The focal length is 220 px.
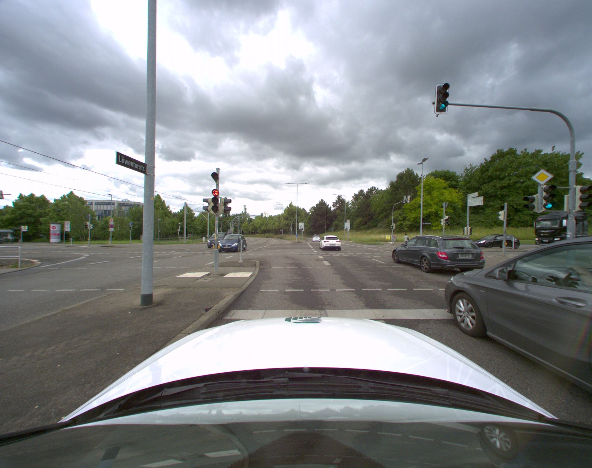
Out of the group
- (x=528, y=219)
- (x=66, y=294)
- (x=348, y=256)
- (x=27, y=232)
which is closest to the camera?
(x=66, y=294)

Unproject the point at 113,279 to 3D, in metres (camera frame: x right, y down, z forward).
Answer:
(-6.39, 1.59, 7.59)

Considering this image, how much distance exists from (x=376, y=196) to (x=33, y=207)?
84624 mm

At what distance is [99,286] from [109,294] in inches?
80.4

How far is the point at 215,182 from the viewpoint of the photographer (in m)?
8.06

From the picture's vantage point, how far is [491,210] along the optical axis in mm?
42826

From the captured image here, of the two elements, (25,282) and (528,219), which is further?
(528,219)

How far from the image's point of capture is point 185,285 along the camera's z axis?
6.46 meters

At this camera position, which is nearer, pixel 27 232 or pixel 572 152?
pixel 572 152

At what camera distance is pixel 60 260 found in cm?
1417

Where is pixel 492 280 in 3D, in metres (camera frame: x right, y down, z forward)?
(2.54, 0.62, 2.93)

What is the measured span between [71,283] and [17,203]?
72.8 metres

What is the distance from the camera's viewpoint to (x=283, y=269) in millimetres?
9370

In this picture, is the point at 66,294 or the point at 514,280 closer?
the point at 514,280

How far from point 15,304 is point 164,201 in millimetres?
68732

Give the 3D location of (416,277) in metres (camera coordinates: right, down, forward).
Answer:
(3.91, 1.50, 7.46)

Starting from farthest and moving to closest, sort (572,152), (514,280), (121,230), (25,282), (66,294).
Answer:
(121,230), (572,152), (25,282), (66,294), (514,280)

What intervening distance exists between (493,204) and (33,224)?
4016 inches

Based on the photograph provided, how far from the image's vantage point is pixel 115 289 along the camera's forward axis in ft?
20.3

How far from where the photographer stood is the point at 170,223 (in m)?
57.3

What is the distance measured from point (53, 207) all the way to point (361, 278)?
251 feet

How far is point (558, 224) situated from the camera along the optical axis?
71.0 feet

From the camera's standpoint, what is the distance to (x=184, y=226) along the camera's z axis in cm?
6871
